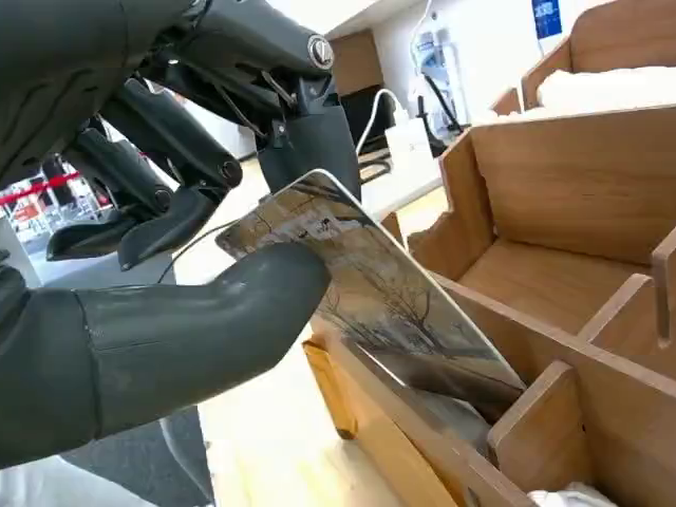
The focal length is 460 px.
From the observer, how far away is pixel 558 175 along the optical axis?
173mm

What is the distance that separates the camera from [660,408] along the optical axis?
0.267 feet

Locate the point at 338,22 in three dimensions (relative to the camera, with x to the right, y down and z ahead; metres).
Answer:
(0.000, -0.414, 0.825)

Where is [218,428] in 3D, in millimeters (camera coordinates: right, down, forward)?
(-63, 92, 235)

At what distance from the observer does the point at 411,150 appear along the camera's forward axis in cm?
51.0

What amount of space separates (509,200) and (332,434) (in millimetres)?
128

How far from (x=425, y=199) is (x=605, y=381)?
40.1 centimetres

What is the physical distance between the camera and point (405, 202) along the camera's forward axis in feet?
1.553

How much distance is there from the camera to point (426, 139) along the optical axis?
508mm

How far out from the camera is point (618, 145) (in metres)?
0.148

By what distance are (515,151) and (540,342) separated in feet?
0.346

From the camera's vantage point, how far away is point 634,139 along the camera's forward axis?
143 mm

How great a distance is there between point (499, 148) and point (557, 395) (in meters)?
0.122

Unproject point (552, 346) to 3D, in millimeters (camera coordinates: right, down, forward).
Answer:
(44, 19, 98)

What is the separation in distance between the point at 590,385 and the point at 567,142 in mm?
98

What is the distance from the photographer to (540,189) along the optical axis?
7.21 inches

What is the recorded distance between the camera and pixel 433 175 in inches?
19.44
